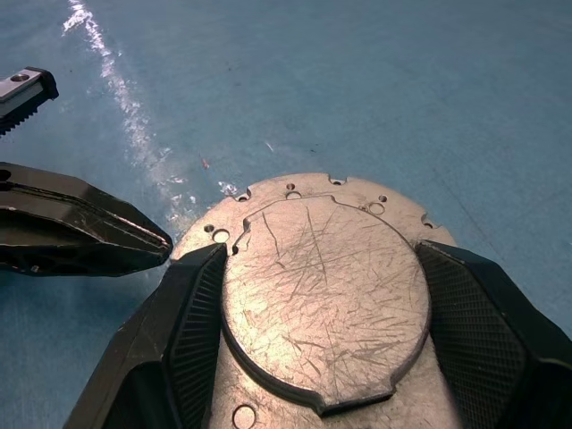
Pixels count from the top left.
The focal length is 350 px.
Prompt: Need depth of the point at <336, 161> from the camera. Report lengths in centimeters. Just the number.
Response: 19.0

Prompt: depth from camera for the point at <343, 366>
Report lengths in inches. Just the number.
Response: 3.1

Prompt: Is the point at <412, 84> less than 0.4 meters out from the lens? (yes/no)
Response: yes

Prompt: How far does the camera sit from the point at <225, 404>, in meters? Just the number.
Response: 0.080

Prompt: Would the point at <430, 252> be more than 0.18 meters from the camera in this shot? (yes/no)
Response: no

